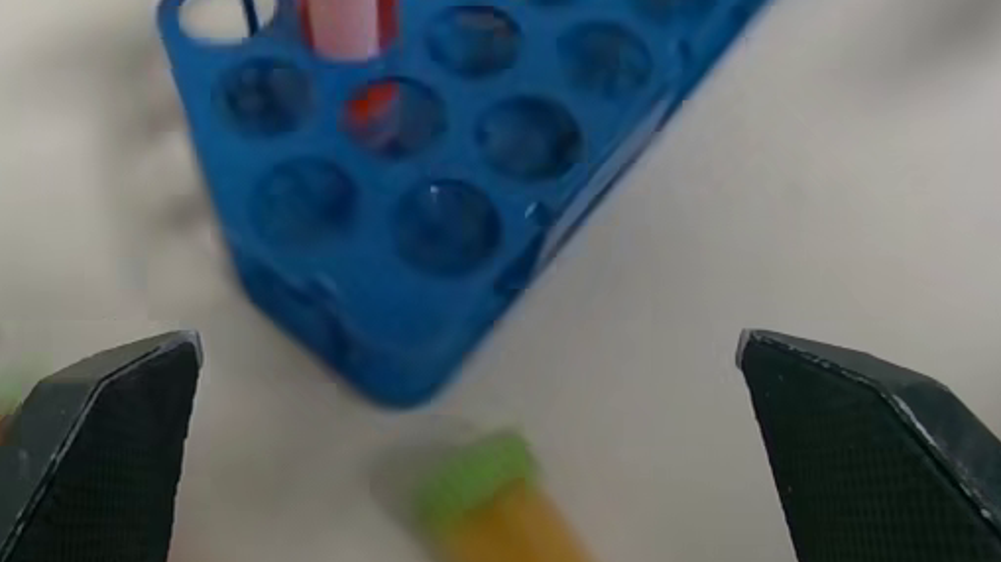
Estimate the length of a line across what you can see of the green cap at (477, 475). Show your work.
Real size ≈ 3.1 cm
Edge pixels: (418, 508), (527, 449)
Size in pixels = √((527 - 418)² + (508 - 449)²) = 124 px
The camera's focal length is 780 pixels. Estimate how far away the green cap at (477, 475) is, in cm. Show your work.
Distance = focal length · real size / size in pixels = 780 · 3.1 / 124 = 19.5 cm
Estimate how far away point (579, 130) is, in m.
0.20
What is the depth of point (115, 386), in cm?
7.6
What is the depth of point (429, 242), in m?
0.19
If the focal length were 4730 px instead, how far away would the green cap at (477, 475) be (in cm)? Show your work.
Distance = focal length · real size / size in pixels = 4730 · 3.1 / 124 = 118.2 cm
